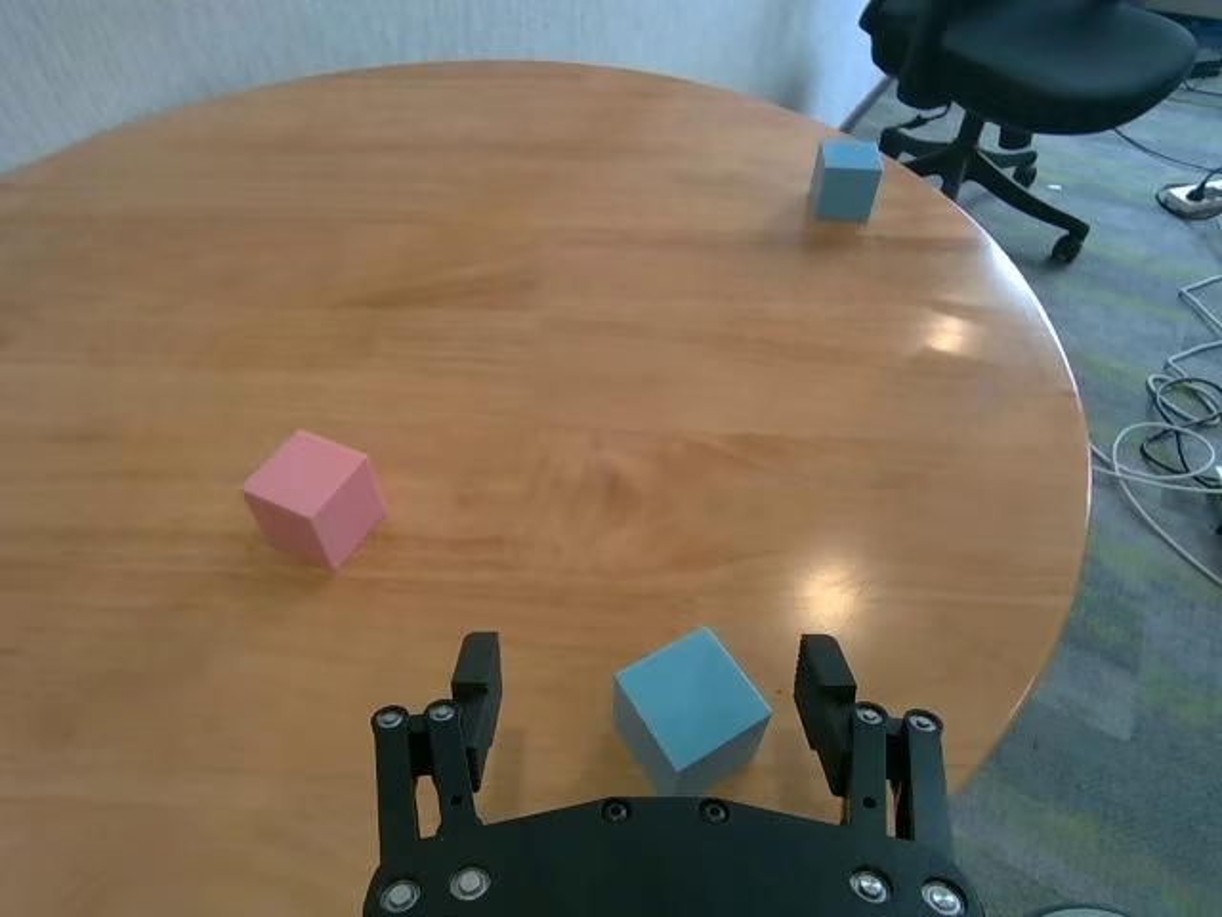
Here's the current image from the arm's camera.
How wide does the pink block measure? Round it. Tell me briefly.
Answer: Probably around 4 cm.
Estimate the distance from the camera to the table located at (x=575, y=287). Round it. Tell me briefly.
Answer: Roughly 37 cm from the viewpoint.
